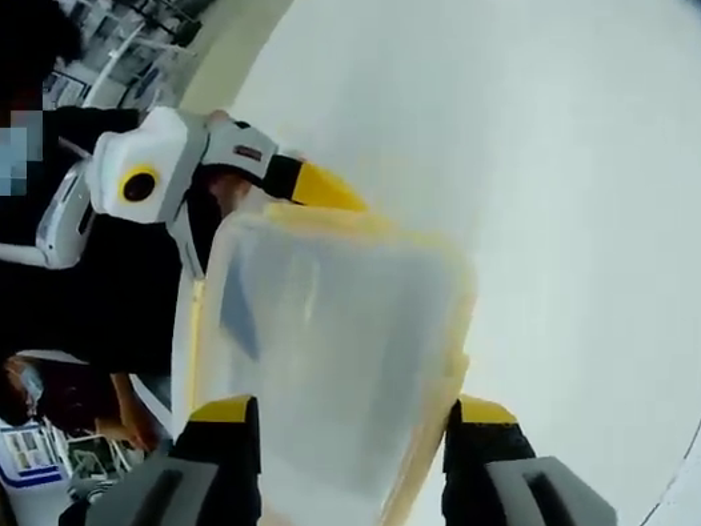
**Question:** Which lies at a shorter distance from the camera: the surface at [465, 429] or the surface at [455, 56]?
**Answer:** The surface at [465, 429].

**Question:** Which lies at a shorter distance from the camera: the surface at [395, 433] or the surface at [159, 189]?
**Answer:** The surface at [159, 189].

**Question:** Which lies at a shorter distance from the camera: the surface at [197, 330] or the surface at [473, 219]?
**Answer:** The surface at [197, 330].

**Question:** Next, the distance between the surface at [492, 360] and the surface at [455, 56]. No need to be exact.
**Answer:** 25 centimetres.

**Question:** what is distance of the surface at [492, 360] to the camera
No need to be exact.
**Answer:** 16 centimetres.

